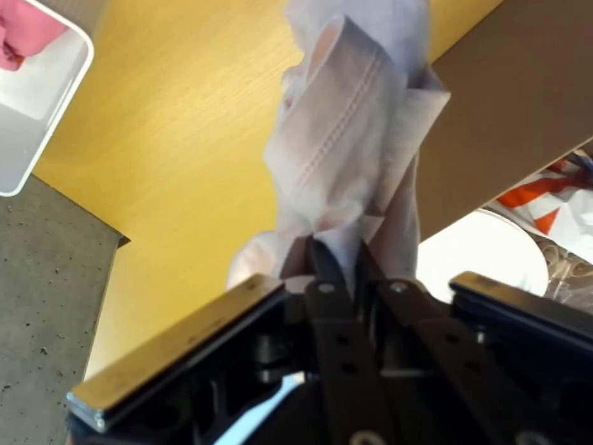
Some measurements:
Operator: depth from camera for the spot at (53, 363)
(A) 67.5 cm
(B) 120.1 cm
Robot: (A)
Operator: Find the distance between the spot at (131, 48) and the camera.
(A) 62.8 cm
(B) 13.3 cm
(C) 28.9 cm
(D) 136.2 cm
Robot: (A)
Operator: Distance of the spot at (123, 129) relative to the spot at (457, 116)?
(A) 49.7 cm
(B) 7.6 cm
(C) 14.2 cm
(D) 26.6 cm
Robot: (A)
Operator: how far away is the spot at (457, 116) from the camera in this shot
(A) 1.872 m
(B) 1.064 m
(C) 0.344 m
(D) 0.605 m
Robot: (D)
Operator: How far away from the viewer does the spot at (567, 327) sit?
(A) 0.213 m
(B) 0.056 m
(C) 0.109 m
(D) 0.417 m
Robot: (C)
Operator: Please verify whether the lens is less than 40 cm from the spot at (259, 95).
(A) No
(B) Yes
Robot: (A)
